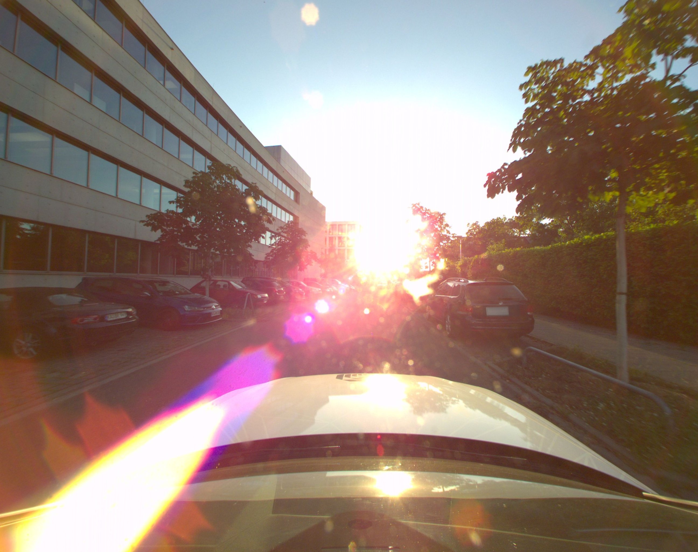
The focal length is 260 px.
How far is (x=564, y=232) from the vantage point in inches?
516

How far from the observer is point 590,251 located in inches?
288

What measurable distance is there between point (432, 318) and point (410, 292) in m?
7.43

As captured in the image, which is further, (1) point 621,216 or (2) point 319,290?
(2) point 319,290

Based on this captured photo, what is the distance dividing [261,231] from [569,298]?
12197 mm

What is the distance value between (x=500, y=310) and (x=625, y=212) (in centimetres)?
263

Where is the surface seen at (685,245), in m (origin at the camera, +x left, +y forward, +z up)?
(-7.08, 5.57, 0.61)

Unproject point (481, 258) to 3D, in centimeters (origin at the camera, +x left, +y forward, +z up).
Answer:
(-701, 1433, 89)

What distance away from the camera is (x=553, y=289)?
8.86 metres

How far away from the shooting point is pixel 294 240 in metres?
19.5

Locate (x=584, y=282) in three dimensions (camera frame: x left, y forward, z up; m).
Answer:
(-6.64, 7.53, -0.23)

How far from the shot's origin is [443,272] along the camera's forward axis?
2400 centimetres

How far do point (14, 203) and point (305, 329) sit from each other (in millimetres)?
10448

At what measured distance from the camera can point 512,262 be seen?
36.7 feet

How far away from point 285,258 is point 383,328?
14915 millimetres

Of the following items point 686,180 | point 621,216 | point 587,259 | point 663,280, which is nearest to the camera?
point 686,180

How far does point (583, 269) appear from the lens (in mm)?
7599

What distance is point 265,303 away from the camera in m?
13.4

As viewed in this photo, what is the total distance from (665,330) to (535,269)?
4037 millimetres

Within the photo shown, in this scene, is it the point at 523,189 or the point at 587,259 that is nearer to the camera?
the point at 523,189

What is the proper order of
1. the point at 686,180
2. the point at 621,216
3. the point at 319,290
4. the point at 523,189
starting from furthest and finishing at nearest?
the point at 319,290 → the point at 523,189 → the point at 621,216 → the point at 686,180

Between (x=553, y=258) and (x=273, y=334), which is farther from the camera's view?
(x=553, y=258)

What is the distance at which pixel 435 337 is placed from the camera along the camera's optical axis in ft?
22.1
